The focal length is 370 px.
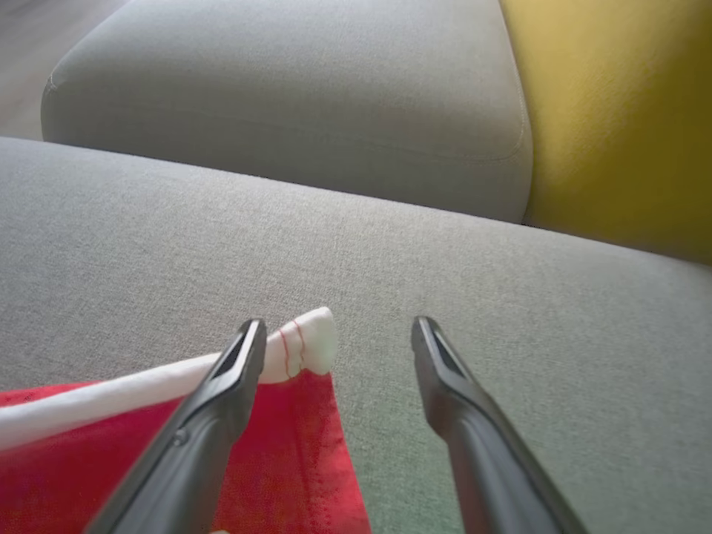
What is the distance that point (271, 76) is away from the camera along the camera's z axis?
40.6 centimetres

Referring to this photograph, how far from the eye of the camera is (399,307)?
0.217m

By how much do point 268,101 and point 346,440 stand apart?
349mm

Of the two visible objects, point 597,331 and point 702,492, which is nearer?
point 702,492

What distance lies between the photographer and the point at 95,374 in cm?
16.3

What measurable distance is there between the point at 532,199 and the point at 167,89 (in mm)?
411

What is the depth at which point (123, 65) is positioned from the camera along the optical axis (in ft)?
1.305

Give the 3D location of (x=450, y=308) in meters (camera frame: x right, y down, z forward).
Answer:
(0.055, 0.025, 0.222)

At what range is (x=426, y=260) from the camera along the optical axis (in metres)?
0.245

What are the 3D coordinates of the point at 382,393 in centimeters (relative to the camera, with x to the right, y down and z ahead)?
(1.3, 6.2, 18.1)

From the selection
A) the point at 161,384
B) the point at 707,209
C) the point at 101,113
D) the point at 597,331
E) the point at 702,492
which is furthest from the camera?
the point at 101,113

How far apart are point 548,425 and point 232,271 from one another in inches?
7.33

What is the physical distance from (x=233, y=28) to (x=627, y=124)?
45.9cm

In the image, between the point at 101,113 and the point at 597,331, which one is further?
the point at 101,113

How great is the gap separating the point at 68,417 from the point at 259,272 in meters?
0.114

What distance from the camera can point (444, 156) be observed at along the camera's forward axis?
396mm

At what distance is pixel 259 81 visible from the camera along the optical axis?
0.399 meters

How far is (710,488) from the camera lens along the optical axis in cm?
18.2

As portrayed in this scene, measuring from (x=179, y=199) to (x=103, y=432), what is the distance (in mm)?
158

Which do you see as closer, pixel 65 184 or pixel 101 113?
pixel 65 184

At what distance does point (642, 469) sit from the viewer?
18.2 cm

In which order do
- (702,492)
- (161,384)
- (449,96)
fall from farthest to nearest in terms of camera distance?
1. (449,96)
2. (702,492)
3. (161,384)

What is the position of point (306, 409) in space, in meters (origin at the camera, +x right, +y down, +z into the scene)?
(-0.022, 0.063, 0.163)
